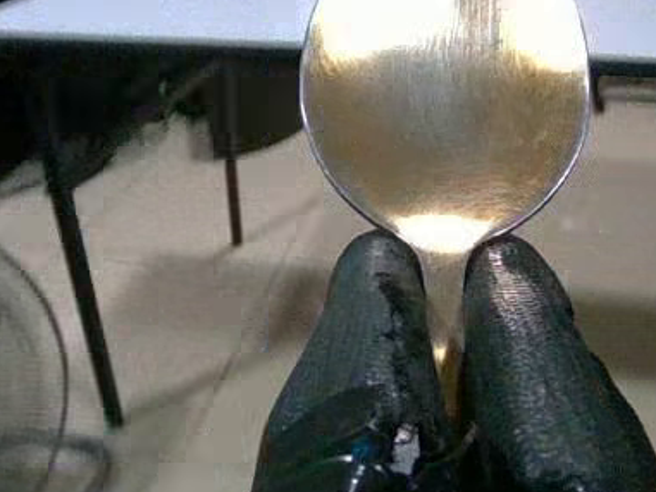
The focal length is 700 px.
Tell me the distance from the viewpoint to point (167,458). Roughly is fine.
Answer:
It's roughly 106 centimeters from the lens.
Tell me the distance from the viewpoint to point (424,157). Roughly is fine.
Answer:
It's roughly 11 centimeters from the lens.
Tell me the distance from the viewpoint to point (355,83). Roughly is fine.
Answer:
It's roughly 11 centimeters from the lens.
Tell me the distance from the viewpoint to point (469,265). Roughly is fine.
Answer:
It's roughly 10 centimeters from the lens.
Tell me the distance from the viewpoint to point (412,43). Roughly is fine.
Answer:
It's roughly 11 centimeters from the lens.
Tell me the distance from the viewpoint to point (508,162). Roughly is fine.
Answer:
It's roughly 11 centimeters from the lens.
